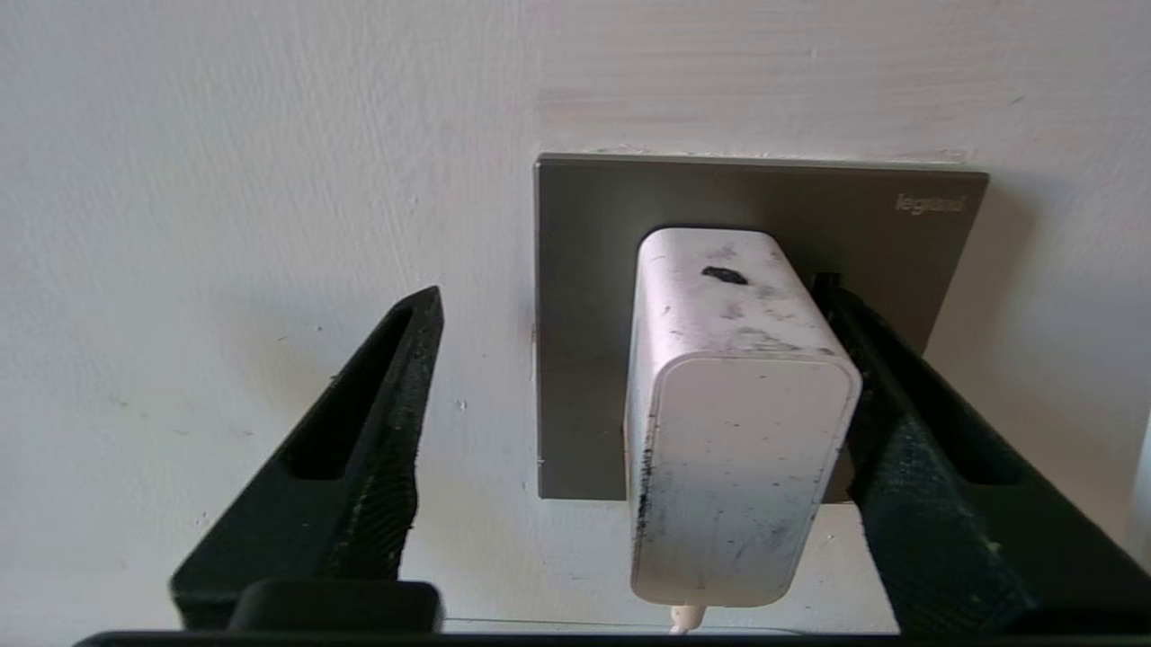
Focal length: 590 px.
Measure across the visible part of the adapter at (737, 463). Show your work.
Real span ≈ 7.1 cm
Endpoints: (726, 607), (756, 232)
Span in pixels = √((756 - 726)² + (607 - 232)²) = 376 px
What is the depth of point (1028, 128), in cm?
11.6
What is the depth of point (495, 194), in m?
0.12
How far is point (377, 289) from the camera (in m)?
0.14
